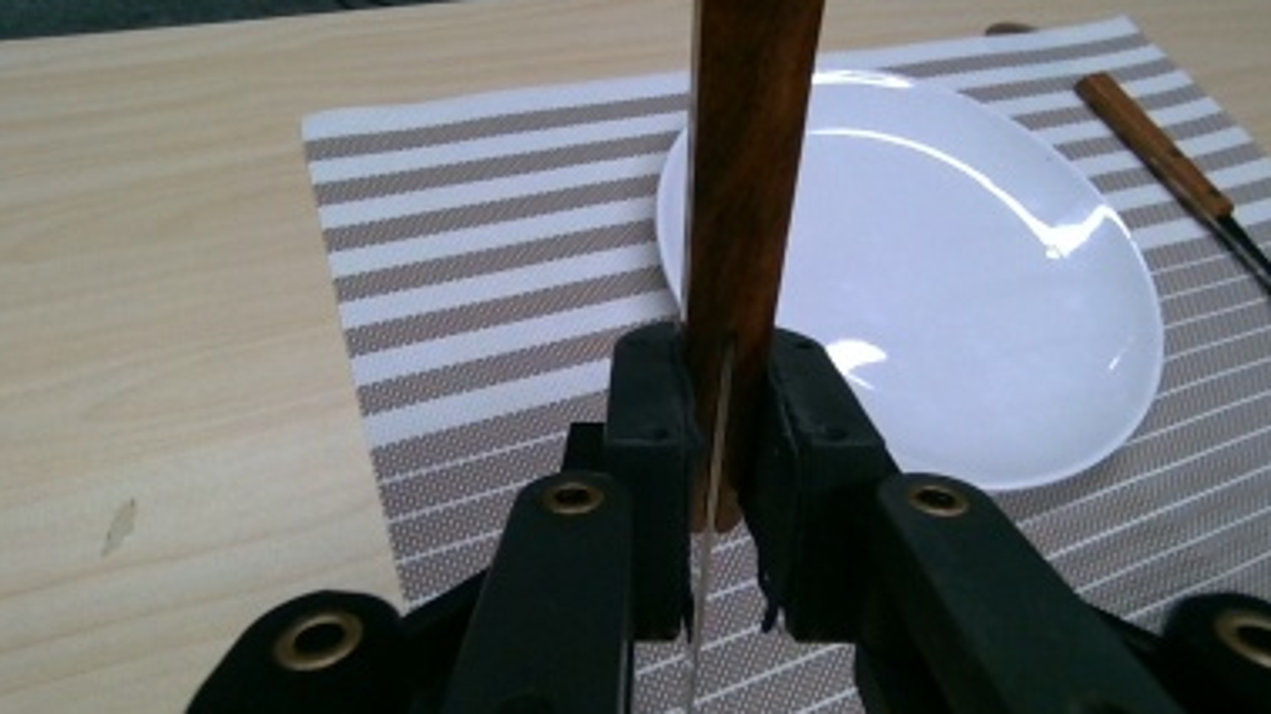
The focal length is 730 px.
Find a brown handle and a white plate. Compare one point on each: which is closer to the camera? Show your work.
Brown handle: at (1111, 102), depth ~ 36.3 cm
White plate: at (970, 293), depth ~ 28.9 cm
Comparison: 28.9 < 36.3
Answer: white plate
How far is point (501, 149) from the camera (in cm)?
29.8
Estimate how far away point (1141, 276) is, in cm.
28.9
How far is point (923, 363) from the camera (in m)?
0.268
